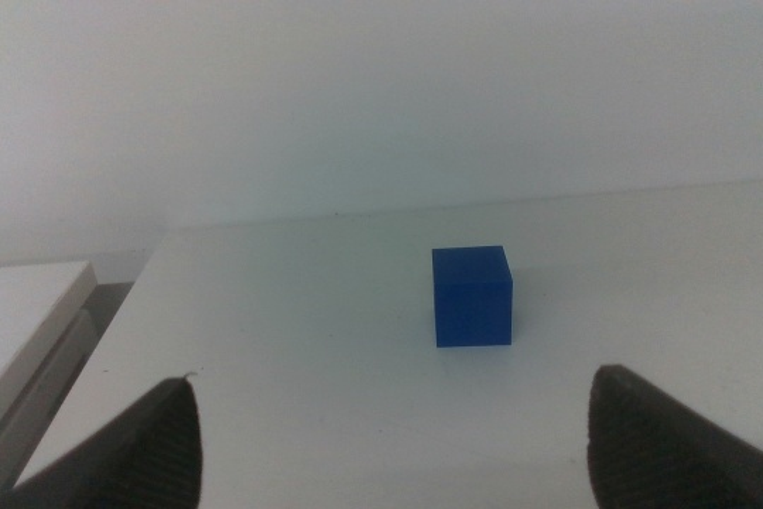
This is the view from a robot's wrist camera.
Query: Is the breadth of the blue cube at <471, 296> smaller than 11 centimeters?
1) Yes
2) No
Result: 1)
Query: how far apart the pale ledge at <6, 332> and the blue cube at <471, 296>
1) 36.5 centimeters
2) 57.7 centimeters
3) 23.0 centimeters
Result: 1)
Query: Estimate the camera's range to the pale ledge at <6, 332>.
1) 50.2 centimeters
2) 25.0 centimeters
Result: 1)
